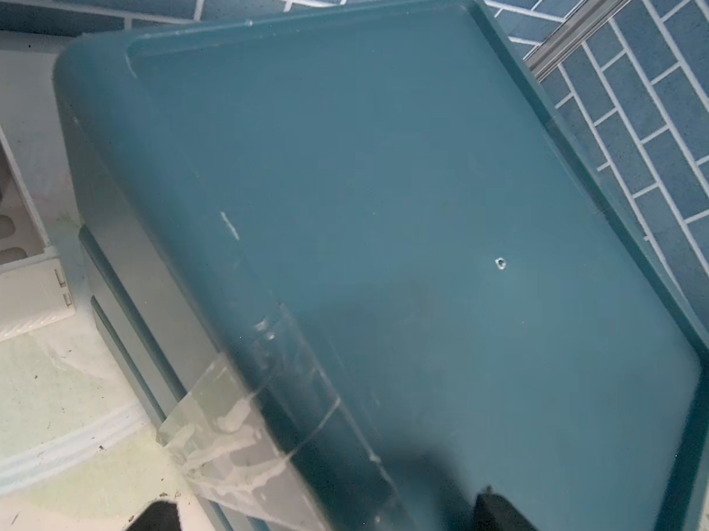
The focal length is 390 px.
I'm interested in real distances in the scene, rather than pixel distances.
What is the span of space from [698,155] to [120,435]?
0.779 metres

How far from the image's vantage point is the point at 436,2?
0.615 feet

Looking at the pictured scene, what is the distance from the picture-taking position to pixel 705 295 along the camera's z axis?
2.063ft

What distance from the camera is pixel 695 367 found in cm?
19.3

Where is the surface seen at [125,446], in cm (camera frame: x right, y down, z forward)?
(-15.1, 11.1, 24.4)

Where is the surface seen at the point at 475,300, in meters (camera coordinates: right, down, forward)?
(0.039, 0.011, 0.132)

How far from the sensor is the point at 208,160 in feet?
0.326

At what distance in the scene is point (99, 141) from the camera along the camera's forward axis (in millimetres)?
88

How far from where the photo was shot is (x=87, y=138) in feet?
0.297

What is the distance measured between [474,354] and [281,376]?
0.225 feet

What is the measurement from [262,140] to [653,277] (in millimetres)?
194

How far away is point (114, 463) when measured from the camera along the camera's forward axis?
23.7cm

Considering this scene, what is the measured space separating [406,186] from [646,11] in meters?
0.698

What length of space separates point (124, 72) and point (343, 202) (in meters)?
0.064

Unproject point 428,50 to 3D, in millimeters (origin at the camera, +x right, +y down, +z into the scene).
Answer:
(31, -85, 170)

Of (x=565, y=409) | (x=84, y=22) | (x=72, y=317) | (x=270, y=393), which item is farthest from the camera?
(x=84, y=22)

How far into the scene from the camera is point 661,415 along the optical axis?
0.166m

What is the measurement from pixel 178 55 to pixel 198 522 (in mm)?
263

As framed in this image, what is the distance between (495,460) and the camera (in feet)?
0.368

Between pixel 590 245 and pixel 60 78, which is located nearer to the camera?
pixel 60 78

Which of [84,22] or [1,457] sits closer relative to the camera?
[1,457]

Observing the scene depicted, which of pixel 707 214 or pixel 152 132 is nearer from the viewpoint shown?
pixel 152 132

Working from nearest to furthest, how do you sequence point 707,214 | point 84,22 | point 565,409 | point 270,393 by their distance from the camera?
1. point 270,393
2. point 565,409
3. point 84,22
4. point 707,214
